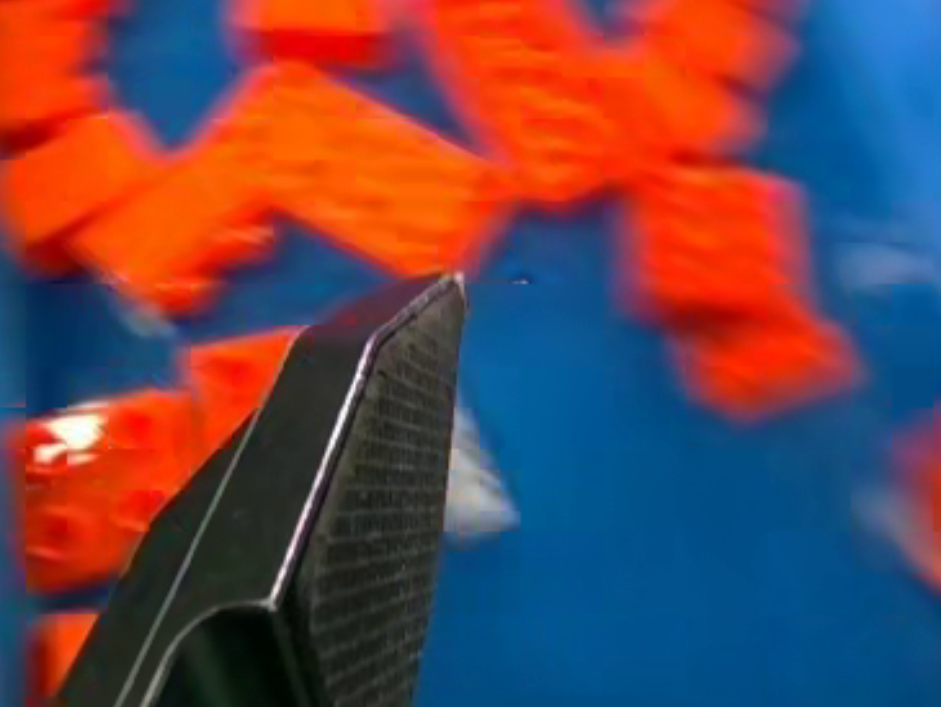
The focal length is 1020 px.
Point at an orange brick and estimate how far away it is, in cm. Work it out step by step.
Location: (39, 192)
Edge pixels: (6, 240), (130, 116)
Size in pixels = sqrt((130 - 6)^2 + (240 - 116)^2) = 175 px
Actual size: about 3.1 cm
Depth = focal length * actual size / size in pixels = 1020 * 3.1 / 175 = 18.1 cm
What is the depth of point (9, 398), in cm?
16.6
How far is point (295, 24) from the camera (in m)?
0.208
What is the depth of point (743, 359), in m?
0.200
